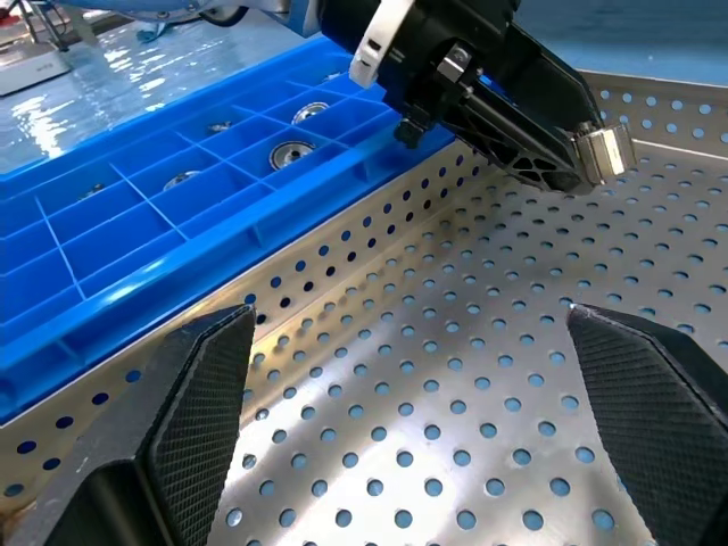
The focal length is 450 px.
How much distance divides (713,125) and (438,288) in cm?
19.3

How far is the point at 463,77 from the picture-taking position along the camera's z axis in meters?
0.183

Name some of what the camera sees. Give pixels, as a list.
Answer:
- blue tray (149, 243)

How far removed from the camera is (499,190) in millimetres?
284

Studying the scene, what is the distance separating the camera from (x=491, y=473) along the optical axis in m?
0.158

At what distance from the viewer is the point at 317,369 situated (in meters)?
0.211

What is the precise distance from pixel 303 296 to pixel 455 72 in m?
0.129

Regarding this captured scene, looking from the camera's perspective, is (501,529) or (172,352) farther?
(501,529)

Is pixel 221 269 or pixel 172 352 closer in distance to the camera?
pixel 172 352

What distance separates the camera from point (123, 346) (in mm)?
190

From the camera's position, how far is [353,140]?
305 millimetres

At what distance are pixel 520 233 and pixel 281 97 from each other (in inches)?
10.77

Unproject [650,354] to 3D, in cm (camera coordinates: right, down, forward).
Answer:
(4.9, 1.4, 7.4)

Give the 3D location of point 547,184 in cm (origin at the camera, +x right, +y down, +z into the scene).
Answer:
(9.4, -4.3, 21.8)

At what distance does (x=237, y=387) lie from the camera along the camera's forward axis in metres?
0.090

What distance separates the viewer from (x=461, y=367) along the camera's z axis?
0.195 meters

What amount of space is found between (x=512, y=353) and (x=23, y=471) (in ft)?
0.678
